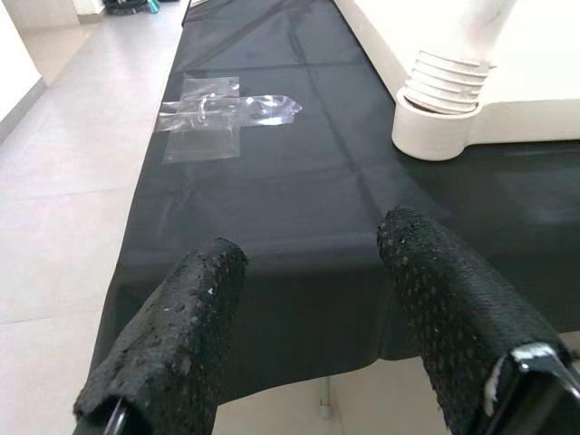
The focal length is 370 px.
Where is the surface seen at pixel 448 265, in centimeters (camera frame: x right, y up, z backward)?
(3.0, -0.9, -7.2)

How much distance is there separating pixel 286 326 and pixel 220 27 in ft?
1.495

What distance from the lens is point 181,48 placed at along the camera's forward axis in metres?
0.469

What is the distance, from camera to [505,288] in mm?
65

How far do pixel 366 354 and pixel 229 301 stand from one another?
0.214 m

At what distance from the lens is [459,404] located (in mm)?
63

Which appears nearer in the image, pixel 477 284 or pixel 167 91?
pixel 477 284

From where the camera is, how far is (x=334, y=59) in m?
0.432

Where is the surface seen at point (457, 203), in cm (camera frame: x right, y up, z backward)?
(10.9, 1.0, -24.6)

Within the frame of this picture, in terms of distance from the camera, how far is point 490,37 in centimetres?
21.9

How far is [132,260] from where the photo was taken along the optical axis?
21.7 centimetres

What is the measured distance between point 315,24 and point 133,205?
0.407 m

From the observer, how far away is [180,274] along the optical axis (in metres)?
0.076

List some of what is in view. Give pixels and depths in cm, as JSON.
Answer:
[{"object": "round corner socket", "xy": [435, 127], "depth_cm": 25.6}]

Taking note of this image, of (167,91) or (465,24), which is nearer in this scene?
(465,24)

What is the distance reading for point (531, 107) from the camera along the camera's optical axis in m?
0.272

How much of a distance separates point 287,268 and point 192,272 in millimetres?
147

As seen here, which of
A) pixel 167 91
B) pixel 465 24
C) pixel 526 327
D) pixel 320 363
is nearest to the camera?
pixel 526 327
